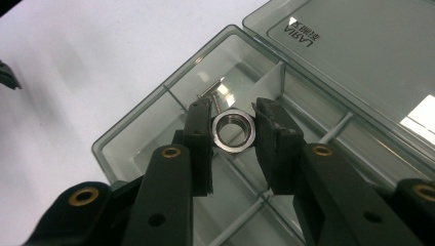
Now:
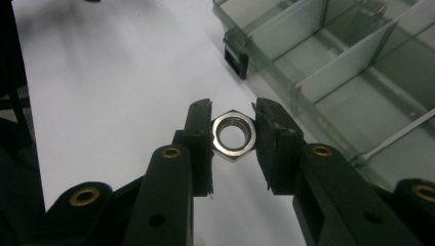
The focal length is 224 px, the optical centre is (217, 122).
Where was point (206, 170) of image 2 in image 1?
on the gripper
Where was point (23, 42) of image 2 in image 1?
out of view
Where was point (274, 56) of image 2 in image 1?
hidden
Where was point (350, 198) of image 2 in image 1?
on the gripper
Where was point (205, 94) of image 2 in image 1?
hidden
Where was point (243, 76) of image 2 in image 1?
hidden
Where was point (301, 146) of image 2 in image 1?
on the gripper
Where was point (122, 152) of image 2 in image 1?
out of view
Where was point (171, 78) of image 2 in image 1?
hidden
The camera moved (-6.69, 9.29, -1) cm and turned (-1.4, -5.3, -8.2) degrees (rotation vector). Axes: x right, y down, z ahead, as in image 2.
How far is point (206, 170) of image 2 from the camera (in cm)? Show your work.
In image 1: it moves with the camera, so can't triangulate
Depth ≈ 7.8 cm
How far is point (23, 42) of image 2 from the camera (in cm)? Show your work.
In image 1: out of view, so can't triangulate
Depth ≈ 30.6 cm
